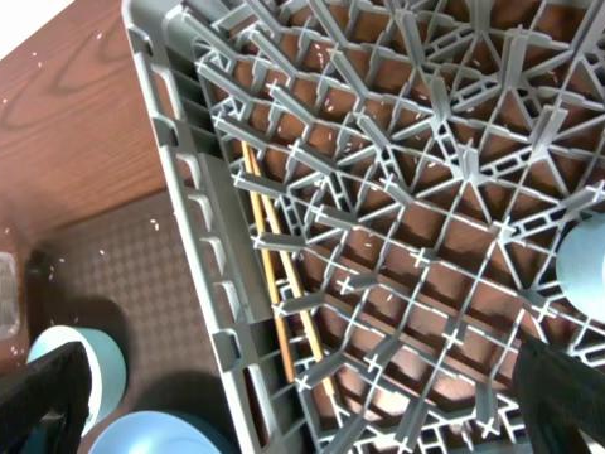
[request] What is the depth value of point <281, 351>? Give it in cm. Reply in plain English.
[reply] From the lens, point <281, 351> is about 36.6 cm away.
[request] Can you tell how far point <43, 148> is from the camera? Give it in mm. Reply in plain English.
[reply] The range from the camera to point <43, 148> is 555 mm.
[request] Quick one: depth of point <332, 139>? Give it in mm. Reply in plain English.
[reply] From where the picture was taken, point <332, 139> is about 379 mm away.
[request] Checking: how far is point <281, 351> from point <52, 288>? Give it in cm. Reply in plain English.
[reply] Between point <281, 351> and point <52, 288>, the distance is 34.0 cm.
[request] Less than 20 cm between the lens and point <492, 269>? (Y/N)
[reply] N
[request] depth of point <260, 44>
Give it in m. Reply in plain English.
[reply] Point <260, 44> sits 0.374 m from the camera.
